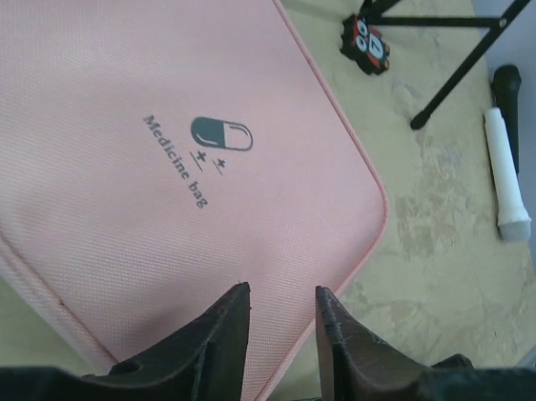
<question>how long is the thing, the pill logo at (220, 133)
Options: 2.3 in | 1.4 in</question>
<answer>1.4 in</answer>
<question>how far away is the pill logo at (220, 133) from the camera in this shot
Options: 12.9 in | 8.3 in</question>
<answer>8.3 in</answer>
